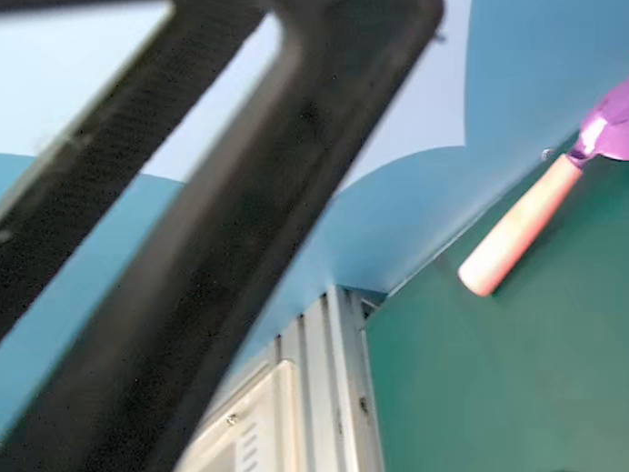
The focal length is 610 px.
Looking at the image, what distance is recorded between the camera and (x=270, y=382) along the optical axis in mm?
566

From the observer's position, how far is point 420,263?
1.649 feet

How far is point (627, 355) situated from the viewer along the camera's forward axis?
293 mm

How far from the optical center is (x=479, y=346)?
38.6 cm

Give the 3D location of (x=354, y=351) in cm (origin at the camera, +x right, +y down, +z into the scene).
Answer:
(3.4, 8.3, 49.1)

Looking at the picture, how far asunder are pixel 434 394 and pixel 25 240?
33.5 centimetres

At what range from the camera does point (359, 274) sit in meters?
0.519

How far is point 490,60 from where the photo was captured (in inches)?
15.03

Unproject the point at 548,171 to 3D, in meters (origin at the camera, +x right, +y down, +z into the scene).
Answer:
(0.163, -0.044, 0.411)

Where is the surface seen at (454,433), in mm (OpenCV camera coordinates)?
(85, 115, 375)

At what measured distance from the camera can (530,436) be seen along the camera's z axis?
32.6 cm

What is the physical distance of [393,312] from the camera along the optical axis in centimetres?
47.4

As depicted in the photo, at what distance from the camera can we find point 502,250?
0.384 metres
